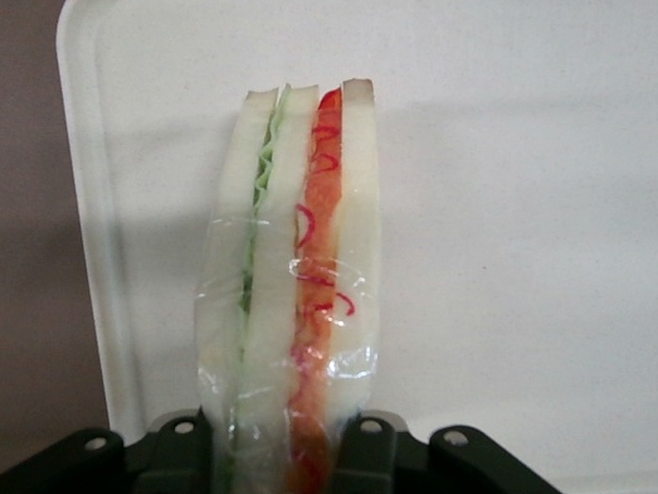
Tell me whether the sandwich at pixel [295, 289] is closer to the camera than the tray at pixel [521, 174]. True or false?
True
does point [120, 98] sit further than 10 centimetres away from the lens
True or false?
True
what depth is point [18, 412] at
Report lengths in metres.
0.232 metres
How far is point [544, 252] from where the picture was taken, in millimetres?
227 millimetres
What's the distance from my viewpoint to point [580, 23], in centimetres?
21.0 centimetres
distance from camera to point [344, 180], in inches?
6.0 inches
